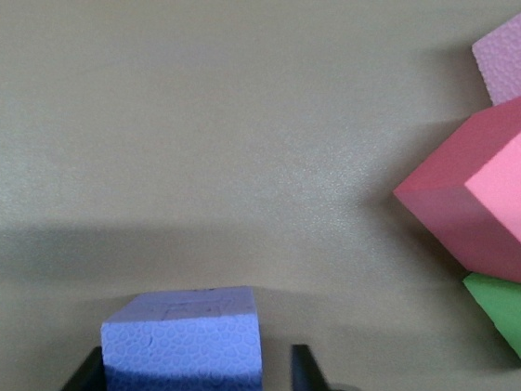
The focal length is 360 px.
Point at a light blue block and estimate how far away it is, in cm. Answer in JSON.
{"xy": [181, 350], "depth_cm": 13.0}
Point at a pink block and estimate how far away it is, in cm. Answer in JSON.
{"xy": [462, 192], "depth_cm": 14.1}
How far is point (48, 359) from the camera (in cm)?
19.1
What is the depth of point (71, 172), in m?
0.190
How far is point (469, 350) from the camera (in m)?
0.190
